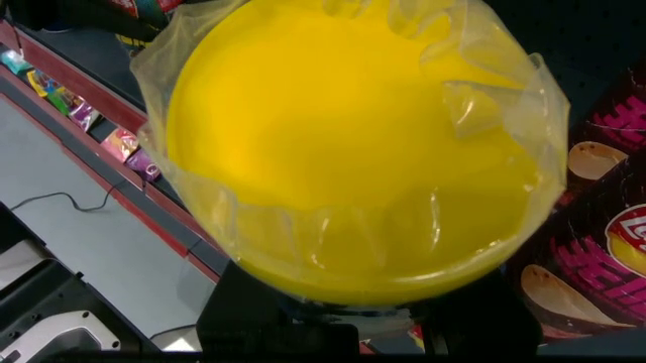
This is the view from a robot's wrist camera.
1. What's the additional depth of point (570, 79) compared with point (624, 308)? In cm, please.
About 21.4 cm
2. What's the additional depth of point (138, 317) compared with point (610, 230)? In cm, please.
About 104.2 cm
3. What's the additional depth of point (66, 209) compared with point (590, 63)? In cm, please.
About 104.7 cm
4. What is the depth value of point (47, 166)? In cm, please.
About 148.2 cm
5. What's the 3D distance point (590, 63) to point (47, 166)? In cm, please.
About 188.0 cm
